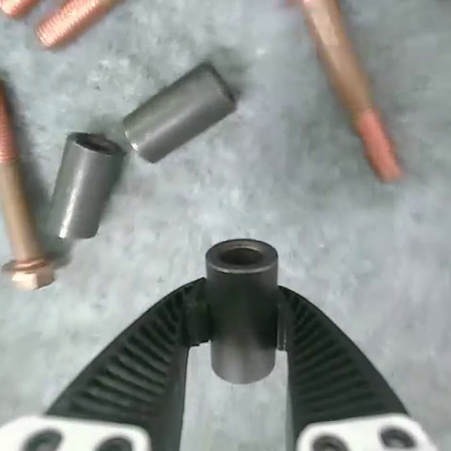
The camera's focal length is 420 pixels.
Input: With the gripper opened to 0.3 inches, will the dark upright sleeve fit between the fingers? (yes/no)
Output: no
Input: Could you estimate how far the dark upright sleeve is from the camera? In inches, please. Roughly is fine.
Output: 4
